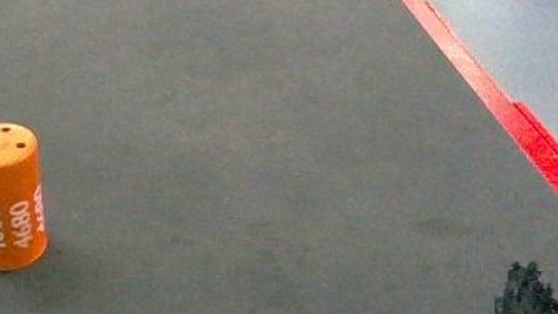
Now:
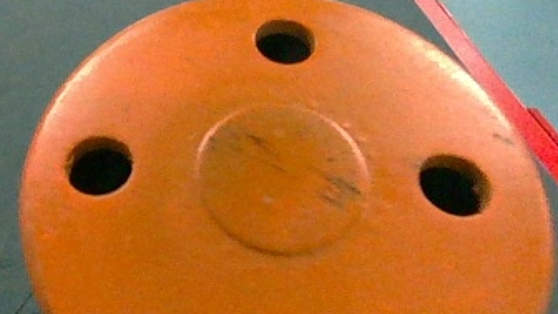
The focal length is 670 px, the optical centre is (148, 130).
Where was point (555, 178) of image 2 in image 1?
[539, 167]
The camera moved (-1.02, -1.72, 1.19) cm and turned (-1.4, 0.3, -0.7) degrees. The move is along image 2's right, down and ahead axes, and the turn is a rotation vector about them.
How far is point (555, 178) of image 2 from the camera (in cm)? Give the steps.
Same point in image 1: (539, 167)
Lens distortion: small
With the camera's turn undone = (539, 167) rotated by (1.4, -0.3, 0.7) degrees = (533, 155)
Disparity in y = 155 − 178 = -23 px
Pixels from centre = 155 − 130 = 25 px
Depth = (focal length × move down − pixels from centre × move ahead) ÷ disparity = (670 × (-1.72) − 25 × 1.19) ÷ (-23) = (-1152.4 − 29.75) ÷ (-23) = -1182.15 ÷ (-23) = 51.4 cm
